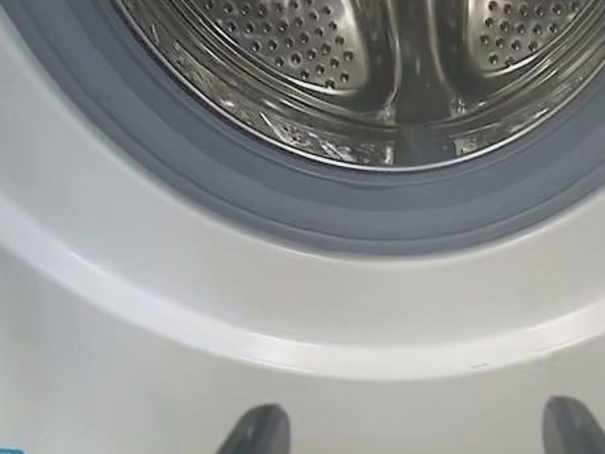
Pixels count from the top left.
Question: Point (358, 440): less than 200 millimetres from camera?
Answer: Nope.

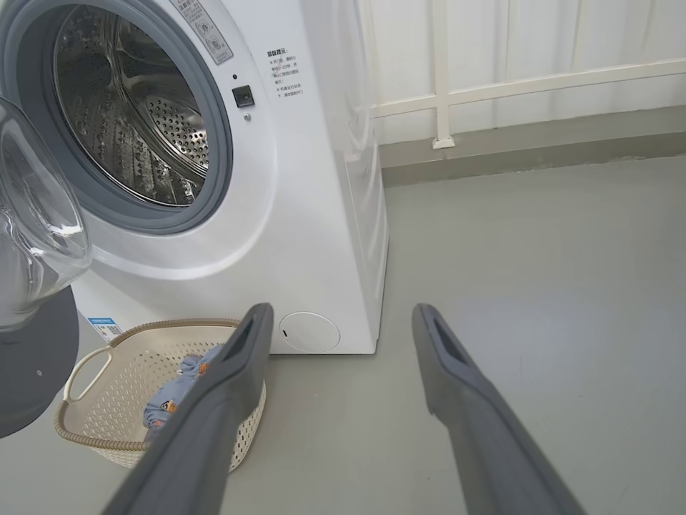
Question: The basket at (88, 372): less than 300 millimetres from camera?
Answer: Nope.

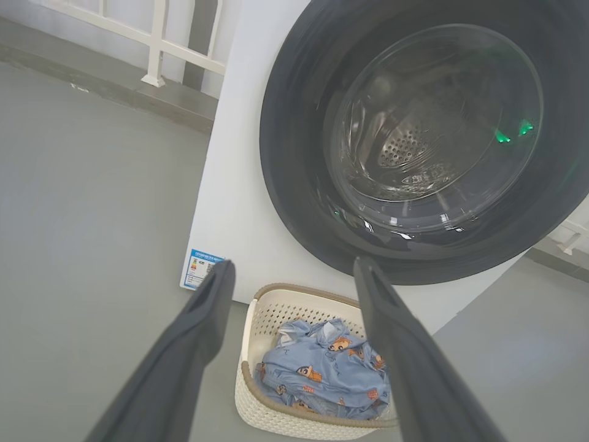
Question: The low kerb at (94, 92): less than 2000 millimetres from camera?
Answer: Yep.

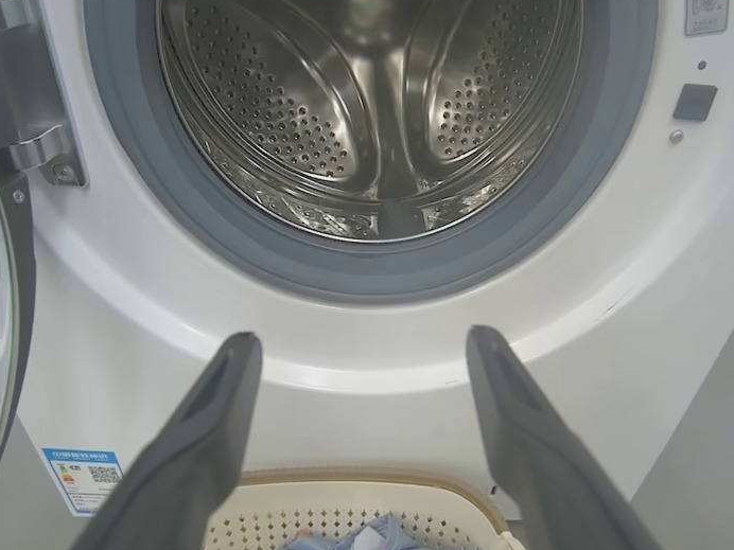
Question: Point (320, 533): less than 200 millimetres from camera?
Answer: Nope.

